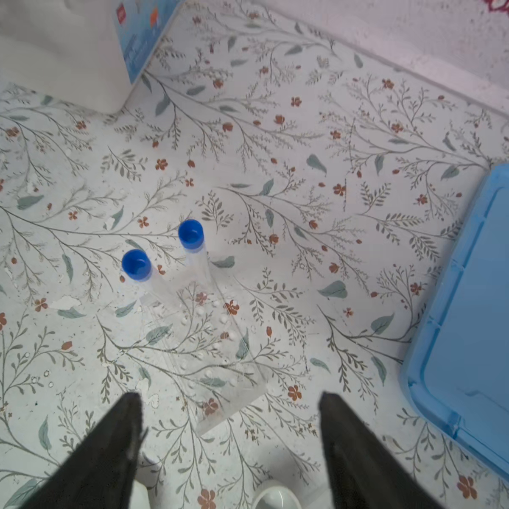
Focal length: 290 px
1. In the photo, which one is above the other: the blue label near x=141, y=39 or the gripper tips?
the blue label near x=141, y=39
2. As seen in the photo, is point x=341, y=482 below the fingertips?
yes
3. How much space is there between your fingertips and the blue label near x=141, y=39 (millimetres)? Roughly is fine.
440 mm
